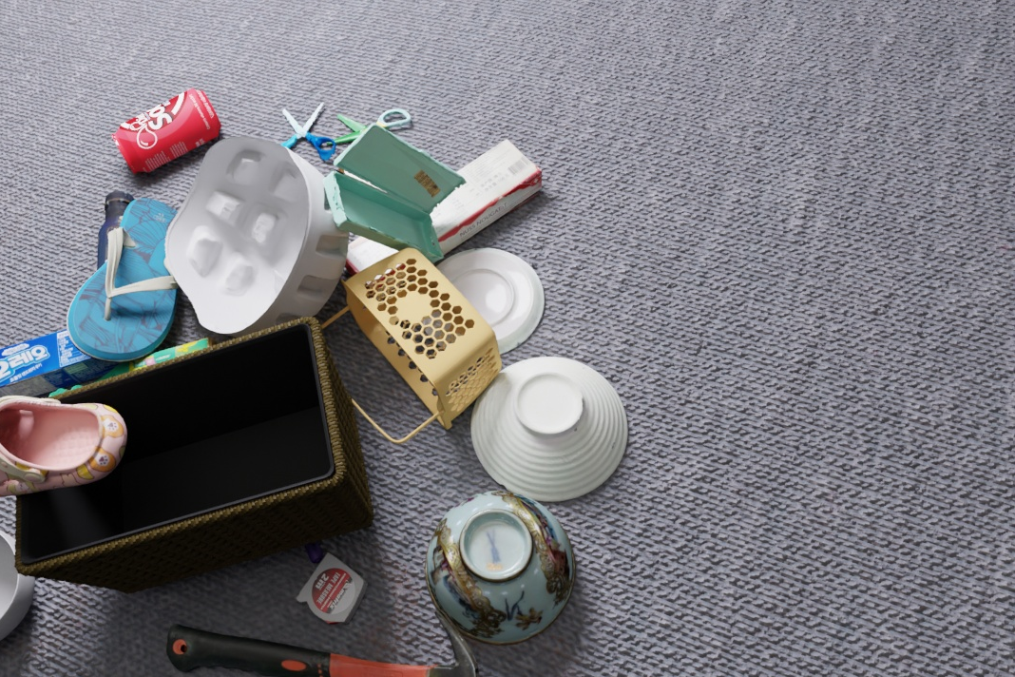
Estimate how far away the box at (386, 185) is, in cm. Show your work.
Opposite edges: (372, 125), (438, 262)
Real size ≈ 17.3 cm
Size in pixels = √((438 − 372)² + (262 − 125)²) = 152 px
Focal length ≈ 870 px
Depth = focal length × real size ÷ size in pixels = 870 × 17.3 ÷ 152 = 99.0 cm
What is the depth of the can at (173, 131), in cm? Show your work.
Opposite edges: (122, 155), (214, 108)
Real size ≈ 14.8 cm
Size in pixels = √((214 − 122)² + (155 − 108)²) = 103 px
Depth = focal length × real size ÷ size in pixels = 870 × 14.8 ÷ 103 = 125.0 cm
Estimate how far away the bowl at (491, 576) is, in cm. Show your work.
Opposite edges: (500, 490), (500, 644)
Real size ≈ 15.7 cm
Size in pixels = 644 − 490 = 154 px
Depth = focal length × real size ÷ size in pixels = 870 × 15.7 ÷ 154 = 88.7 cm
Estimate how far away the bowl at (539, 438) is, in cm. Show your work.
Opposite edges: (470, 427), (628, 427)
Real size ≈ 17.5 cm
Size in pixels = 628 − 470 = 158 px
Depth = focal length × real size ÷ size in pixels = 870 × 17.5 ÷ 158 = 96.4 cm
